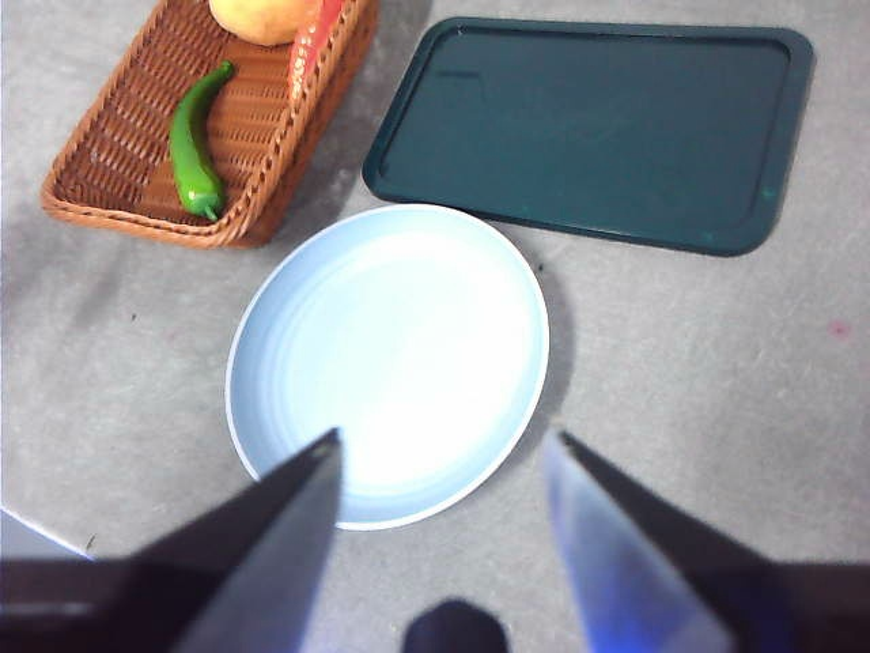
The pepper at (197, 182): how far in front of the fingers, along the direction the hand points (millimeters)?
317 mm
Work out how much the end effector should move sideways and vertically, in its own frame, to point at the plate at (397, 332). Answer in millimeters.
29 mm left, 70 mm down
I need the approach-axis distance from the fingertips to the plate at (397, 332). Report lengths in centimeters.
23.9 cm
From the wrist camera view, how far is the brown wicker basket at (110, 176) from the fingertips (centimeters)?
44.6 cm
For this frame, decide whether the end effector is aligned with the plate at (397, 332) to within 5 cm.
nope
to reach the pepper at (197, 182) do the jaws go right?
nope
